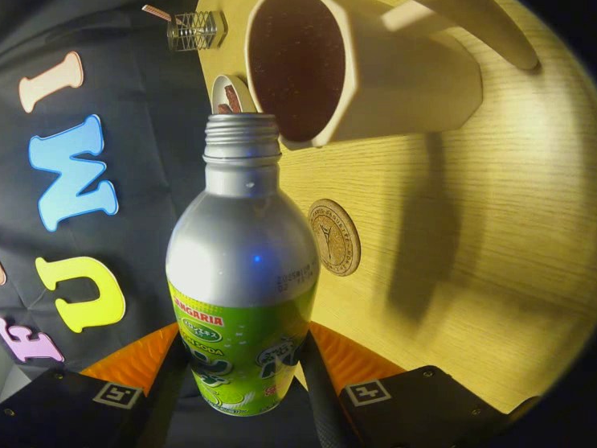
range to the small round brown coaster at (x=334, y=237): 12.4in
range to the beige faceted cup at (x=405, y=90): 3.3in
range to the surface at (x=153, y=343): 4.1in
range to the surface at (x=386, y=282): 10.3in
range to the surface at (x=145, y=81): 22.3in
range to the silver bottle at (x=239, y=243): 3.3in
